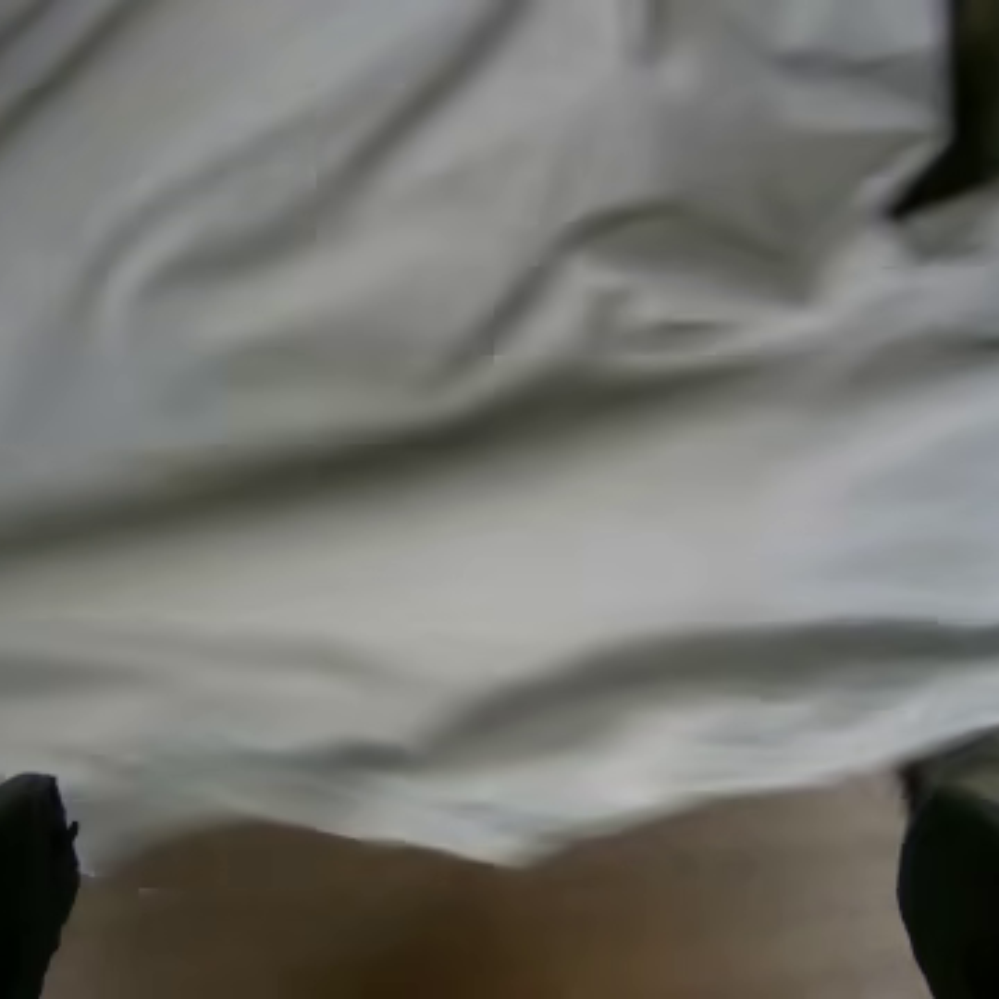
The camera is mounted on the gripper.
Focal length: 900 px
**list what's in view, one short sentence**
A wrinkled whitish cloth, a brown surface and two dark gripper fingers.

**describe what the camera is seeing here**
A close, blurry view of a crumpled pale grey-white cloth lying over a brown surface, with dark gripper tips at the lower corners.

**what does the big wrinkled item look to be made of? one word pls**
Fabric

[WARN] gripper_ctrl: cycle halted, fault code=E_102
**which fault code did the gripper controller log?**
The logged fault code is E_102.

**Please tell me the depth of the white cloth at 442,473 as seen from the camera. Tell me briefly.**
Looks like 32.2cm.

